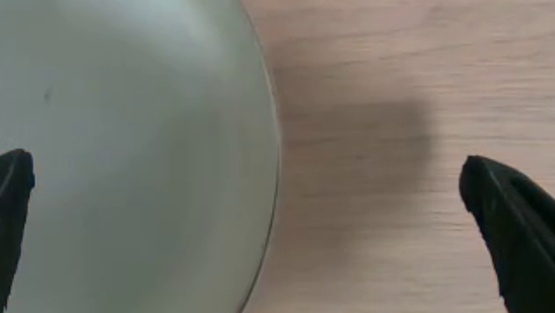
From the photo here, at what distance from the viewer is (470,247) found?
13.2 cm

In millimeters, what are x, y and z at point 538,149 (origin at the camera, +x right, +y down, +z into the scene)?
(58, -1, 137)

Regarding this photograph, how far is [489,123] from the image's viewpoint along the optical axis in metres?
0.14

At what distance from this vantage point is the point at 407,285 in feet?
0.43

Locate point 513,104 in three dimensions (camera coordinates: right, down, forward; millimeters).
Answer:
(53, -12, 137)

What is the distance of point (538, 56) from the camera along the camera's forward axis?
0.14 meters

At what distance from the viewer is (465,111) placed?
0.14 m

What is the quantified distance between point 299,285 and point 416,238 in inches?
1.10

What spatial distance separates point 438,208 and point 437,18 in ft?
0.14

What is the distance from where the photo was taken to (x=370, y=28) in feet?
0.45

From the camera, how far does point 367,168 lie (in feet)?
0.44

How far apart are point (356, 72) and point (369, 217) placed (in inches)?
1.31

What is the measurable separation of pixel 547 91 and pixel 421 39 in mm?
30

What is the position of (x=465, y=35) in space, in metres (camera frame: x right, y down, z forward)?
(0.042, -0.027, 0.139)

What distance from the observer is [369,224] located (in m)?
0.13

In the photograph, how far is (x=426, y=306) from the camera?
13.0 centimetres
